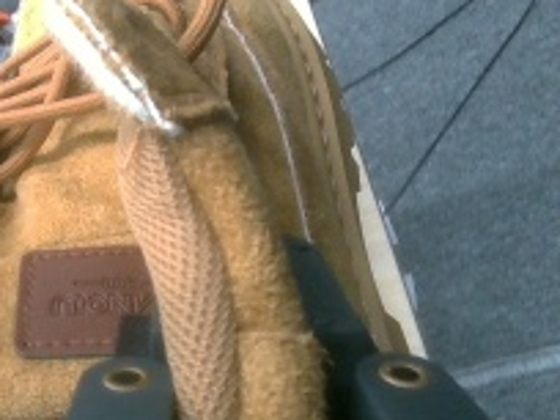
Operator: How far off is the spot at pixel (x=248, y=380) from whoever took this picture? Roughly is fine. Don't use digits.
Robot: seventy millimetres
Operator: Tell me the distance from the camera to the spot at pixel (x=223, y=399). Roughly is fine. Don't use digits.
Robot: sixty-eight millimetres
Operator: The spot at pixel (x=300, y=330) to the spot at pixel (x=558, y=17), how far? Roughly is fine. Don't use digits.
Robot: one thousand eighty-nine millimetres
